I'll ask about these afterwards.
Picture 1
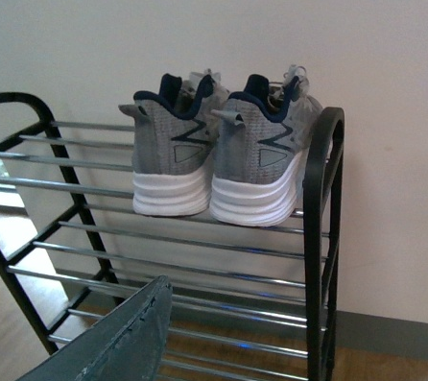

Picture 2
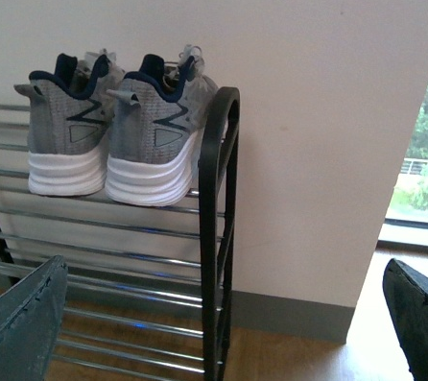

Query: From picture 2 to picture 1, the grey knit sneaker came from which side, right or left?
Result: left
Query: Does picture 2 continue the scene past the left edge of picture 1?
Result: no
